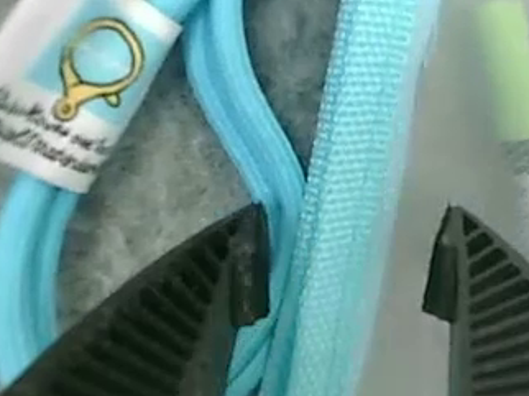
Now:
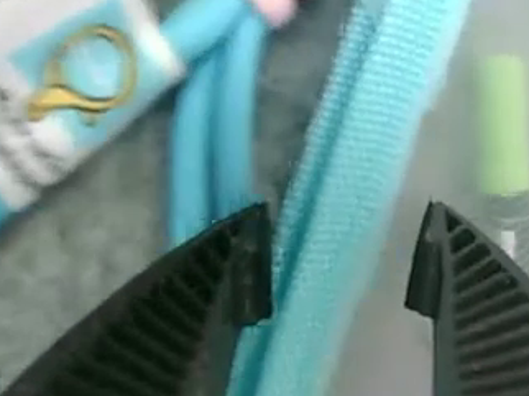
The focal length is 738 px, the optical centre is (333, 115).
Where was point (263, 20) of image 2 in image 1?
moved
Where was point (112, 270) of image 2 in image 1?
hidden
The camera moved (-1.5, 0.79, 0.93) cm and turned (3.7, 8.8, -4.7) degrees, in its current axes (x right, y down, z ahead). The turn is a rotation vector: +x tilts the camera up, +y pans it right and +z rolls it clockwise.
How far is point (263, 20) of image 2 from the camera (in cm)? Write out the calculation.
Same point in image 1: it moved, so can't triangulate
Depth by eye ≈ 11.5 cm
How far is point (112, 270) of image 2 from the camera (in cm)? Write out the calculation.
Same point in image 1: hidden, so can't triangulate
Depth by eye ≈ 11.3 cm
